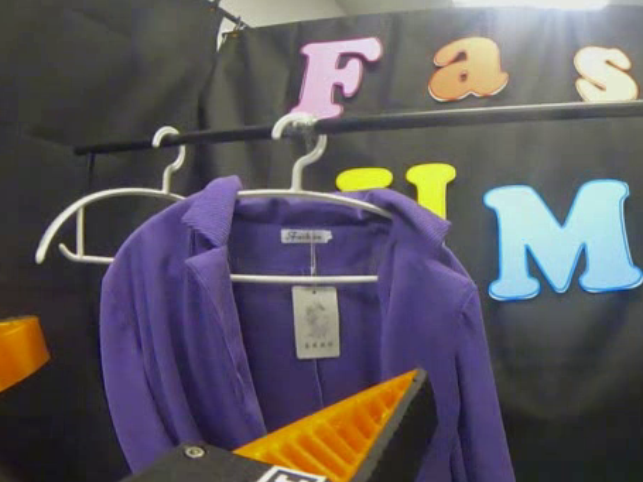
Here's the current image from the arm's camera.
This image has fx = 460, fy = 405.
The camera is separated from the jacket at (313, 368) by 49.6 cm.
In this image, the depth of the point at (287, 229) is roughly 49.1 cm.
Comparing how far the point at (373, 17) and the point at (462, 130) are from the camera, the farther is the point at (373, 17).
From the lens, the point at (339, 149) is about 127.0 cm away.
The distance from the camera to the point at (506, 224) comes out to 98.5 cm.
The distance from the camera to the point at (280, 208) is 48.8 cm.
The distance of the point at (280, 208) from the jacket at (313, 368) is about 19.6 cm.
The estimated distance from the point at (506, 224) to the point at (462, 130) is 32.3 cm.
